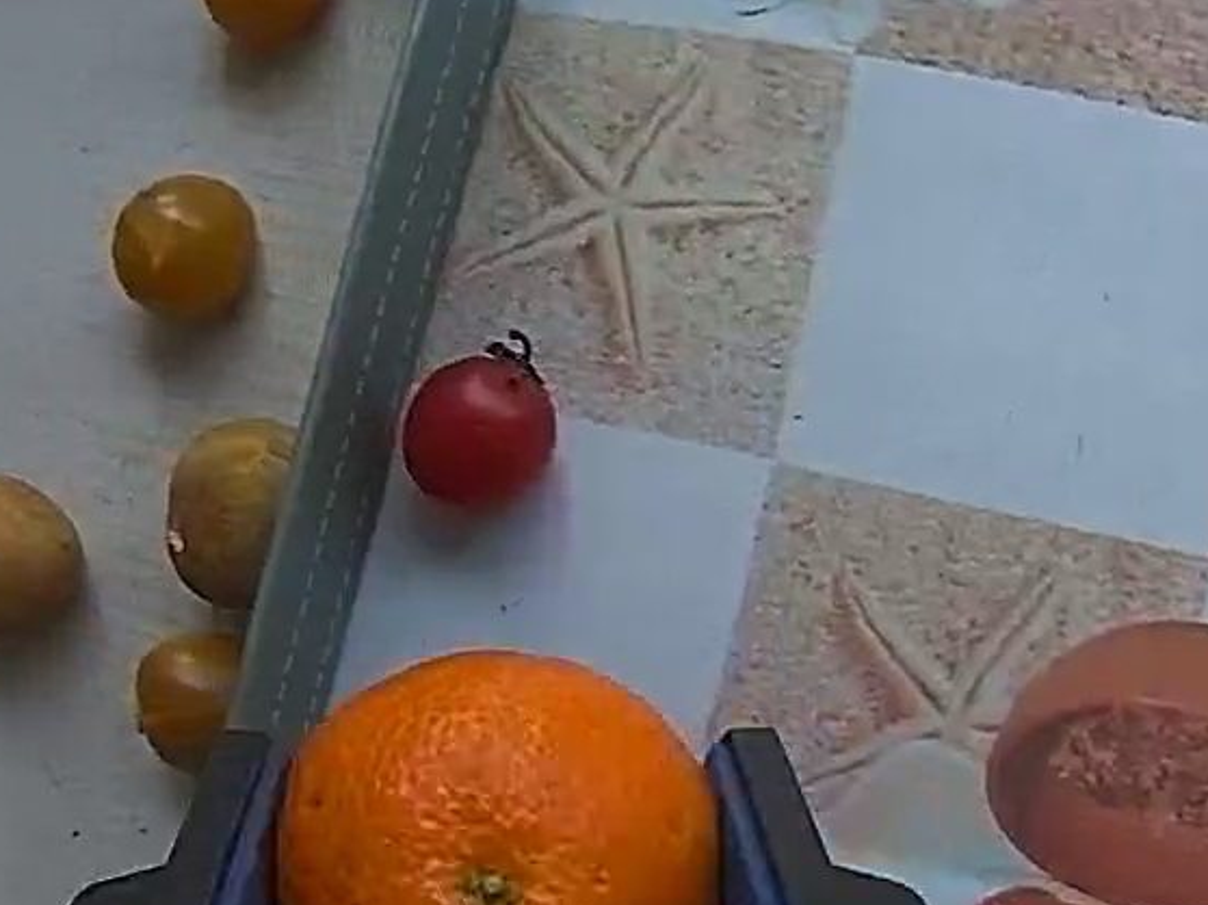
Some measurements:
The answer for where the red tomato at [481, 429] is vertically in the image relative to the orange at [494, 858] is up.
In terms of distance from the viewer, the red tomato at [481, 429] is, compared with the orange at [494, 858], farther.
